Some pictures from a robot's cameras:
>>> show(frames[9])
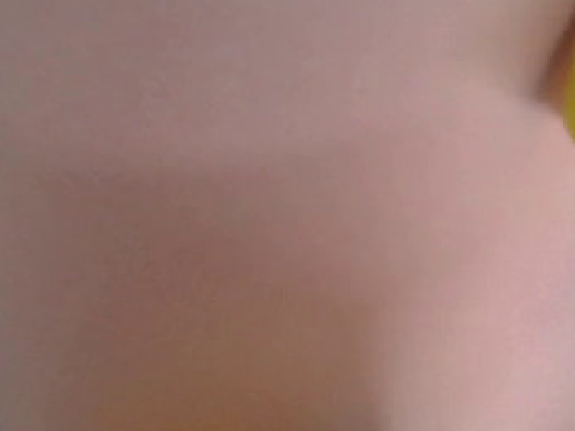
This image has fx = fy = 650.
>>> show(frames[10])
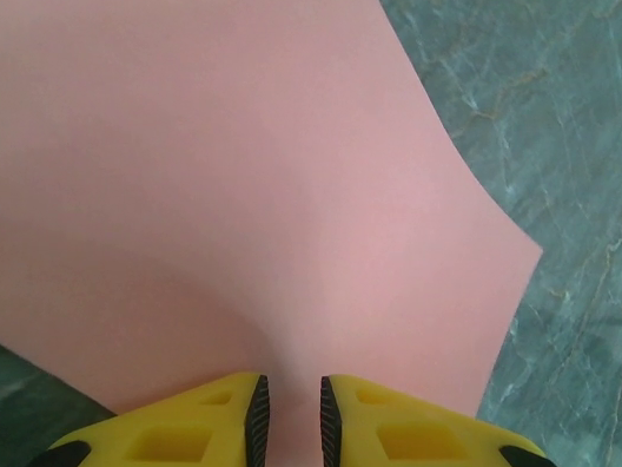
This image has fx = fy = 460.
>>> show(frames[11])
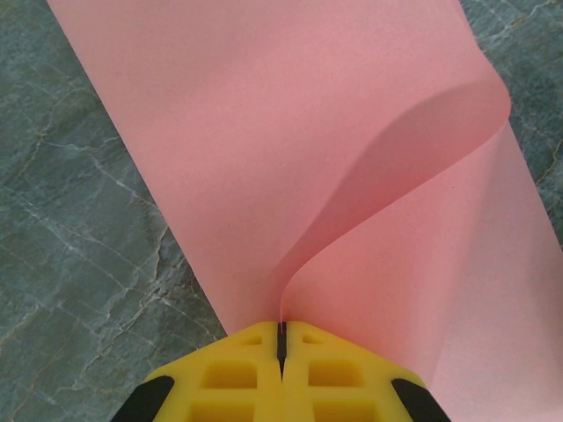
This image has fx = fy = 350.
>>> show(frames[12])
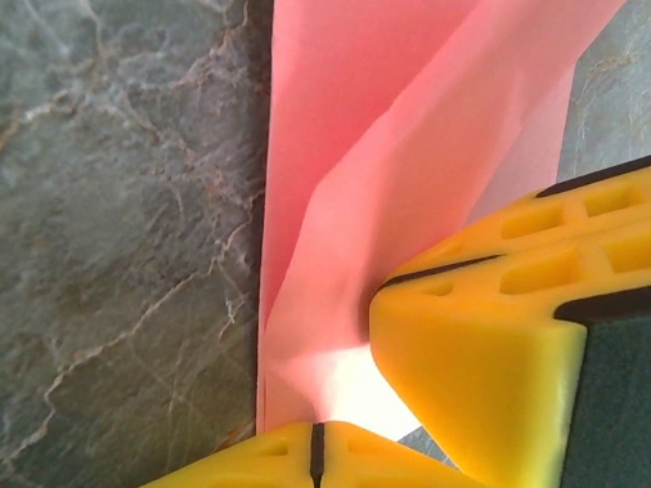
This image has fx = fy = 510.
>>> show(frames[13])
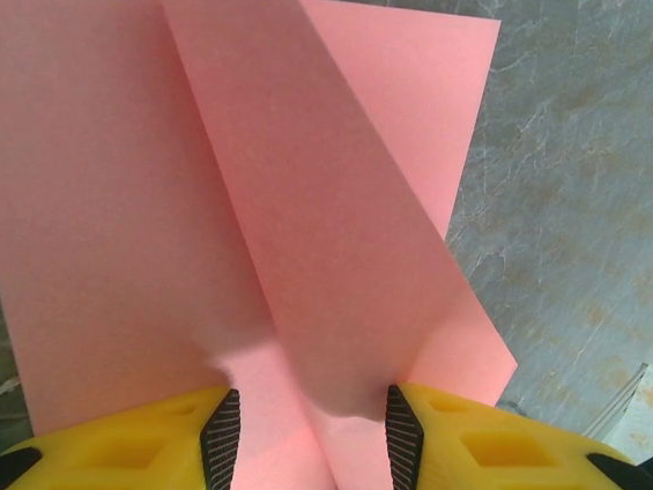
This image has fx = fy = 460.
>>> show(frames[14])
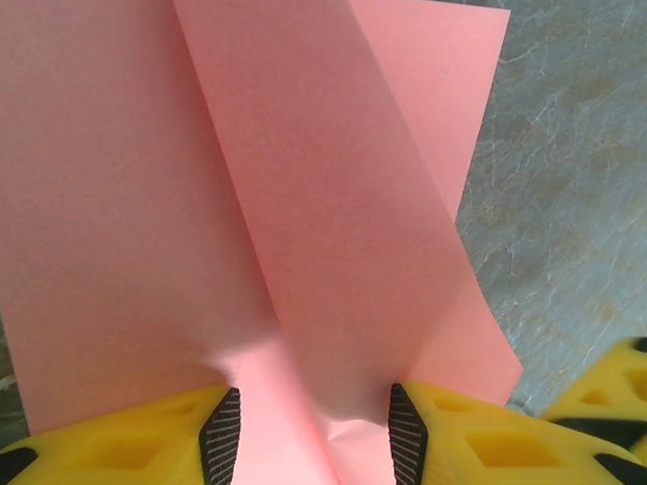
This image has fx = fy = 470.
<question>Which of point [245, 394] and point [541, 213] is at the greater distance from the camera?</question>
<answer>point [541, 213]</answer>
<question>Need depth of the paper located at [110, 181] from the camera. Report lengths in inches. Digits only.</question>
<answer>2.4</answer>
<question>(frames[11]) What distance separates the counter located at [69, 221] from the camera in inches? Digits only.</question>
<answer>3.6</answer>
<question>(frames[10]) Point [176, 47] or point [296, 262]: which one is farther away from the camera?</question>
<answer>point [296, 262]</answer>
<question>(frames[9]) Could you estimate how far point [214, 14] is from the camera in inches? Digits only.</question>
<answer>2.6</answer>
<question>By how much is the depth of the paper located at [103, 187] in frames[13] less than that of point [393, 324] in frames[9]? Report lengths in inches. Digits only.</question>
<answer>1.0</answer>
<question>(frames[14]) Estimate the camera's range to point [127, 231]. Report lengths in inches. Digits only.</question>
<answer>2.5</answer>
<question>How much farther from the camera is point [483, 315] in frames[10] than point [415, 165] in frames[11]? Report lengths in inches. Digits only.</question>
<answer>2.0</answer>
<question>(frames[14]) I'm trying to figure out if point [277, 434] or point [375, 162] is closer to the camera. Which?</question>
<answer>point [375, 162]</answer>
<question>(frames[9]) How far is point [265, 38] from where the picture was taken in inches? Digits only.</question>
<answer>2.7</answer>
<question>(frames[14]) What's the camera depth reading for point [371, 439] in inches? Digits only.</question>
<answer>4.8</answer>
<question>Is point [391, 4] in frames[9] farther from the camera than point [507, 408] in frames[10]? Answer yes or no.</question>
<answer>no</answer>
